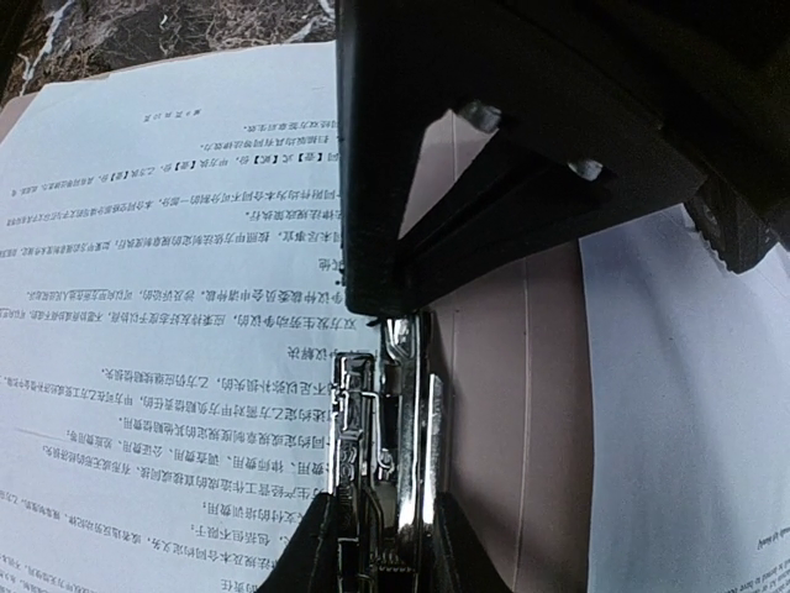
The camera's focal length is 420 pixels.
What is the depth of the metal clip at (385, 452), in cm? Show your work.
Physical size ≈ 2.8 cm
Edge pixels: (329, 452), (443, 454)
Apparent size = √((443 - 329)² + (454 - 452)²) = 114 px
Distance = focal length × physical size / apparent size = 420 × 2.8 / 114 = 10.3 cm
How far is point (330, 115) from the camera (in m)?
0.135
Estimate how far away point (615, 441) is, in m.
0.104
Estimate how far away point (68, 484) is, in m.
0.100
